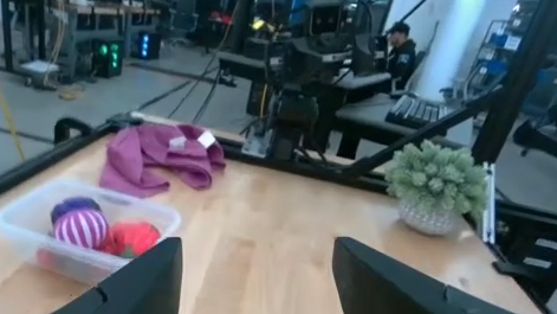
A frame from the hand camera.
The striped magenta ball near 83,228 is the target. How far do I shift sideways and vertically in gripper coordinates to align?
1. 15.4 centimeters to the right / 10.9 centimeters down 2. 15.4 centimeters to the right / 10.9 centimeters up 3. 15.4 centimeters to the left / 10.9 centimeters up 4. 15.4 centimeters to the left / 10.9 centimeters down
4
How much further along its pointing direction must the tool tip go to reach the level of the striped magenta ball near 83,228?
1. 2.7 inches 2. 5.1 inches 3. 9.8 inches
3
